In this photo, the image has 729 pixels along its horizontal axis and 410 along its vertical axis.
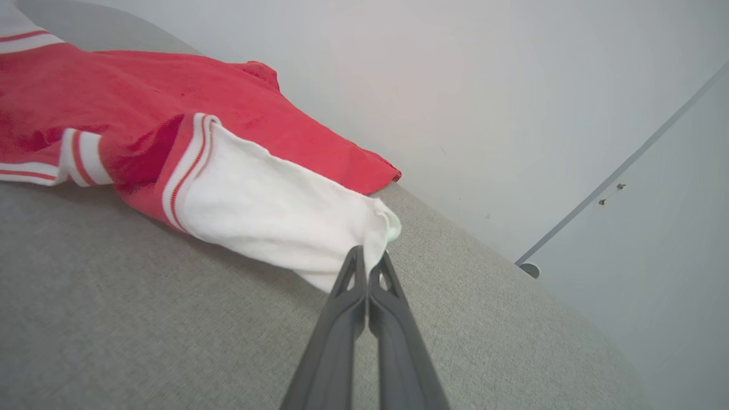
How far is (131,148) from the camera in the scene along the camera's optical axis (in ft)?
0.490

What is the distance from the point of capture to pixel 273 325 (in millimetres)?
170

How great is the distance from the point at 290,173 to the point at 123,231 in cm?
12.6

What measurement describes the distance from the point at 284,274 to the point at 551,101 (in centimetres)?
46.5

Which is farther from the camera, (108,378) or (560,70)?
(560,70)

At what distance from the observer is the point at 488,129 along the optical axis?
47.7 cm

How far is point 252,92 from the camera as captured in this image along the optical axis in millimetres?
344

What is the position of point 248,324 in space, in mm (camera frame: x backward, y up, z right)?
(-164, -58, -68)

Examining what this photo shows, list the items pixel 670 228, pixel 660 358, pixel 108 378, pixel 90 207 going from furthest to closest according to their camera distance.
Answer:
pixel 660 358 > pixel 670 228 > pixel 90 207 > pixel 108 378

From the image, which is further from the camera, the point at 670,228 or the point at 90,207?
the point at 670,228

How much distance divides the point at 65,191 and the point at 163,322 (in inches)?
4.74

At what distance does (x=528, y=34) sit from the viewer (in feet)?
1.313

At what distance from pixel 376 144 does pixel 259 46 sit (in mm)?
335

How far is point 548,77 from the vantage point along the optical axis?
0.411m

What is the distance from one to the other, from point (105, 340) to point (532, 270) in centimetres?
68.0

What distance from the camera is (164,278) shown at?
0.164 meters

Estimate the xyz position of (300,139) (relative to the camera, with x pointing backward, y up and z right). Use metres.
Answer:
(-0.309, 0.095, -0.071)

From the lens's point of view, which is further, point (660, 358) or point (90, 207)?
point (660, 358)

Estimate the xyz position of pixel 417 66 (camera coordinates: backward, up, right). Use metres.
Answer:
(-0.483, 0.276, 0.091)

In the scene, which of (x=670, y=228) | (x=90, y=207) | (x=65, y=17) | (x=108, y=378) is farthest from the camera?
(x=670, y=228)

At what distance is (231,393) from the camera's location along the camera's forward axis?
139mm

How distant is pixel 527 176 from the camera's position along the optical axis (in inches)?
18.85

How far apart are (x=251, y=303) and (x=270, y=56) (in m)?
0.604
